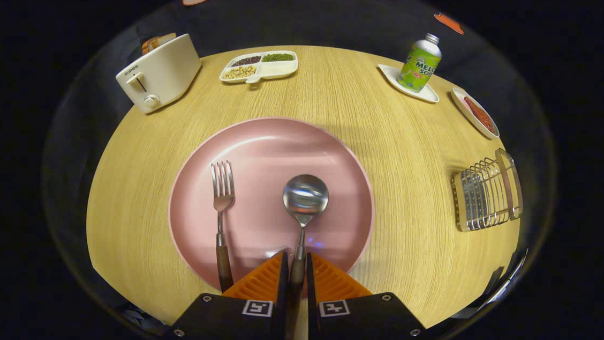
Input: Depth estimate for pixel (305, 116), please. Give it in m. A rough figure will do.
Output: 0.24 metres
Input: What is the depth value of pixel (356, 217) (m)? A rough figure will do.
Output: 0.16 metres
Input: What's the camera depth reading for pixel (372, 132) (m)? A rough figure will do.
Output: 0.23 metres
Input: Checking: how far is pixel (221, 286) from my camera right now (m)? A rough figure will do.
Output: 0.10 metres
